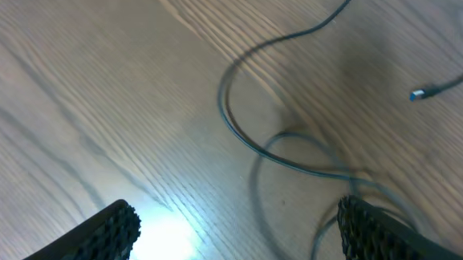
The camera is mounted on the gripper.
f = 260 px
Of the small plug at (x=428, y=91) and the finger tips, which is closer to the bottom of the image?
The finger tips.
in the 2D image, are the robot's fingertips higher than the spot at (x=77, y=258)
Yes.
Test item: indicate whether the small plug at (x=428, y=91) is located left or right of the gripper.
Right.
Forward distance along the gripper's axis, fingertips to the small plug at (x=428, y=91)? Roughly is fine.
23 cm.
